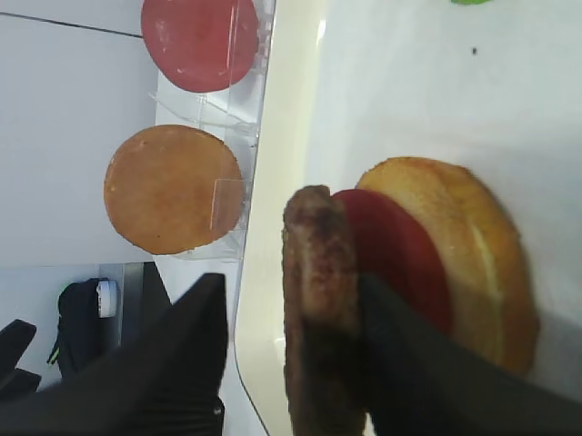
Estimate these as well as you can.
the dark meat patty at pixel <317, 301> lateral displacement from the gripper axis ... right 6mm
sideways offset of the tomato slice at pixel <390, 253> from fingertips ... right 31mm
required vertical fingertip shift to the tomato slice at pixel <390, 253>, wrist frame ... up 2mm
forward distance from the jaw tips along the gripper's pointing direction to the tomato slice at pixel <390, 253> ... 20mm
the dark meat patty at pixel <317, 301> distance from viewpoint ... 108mm
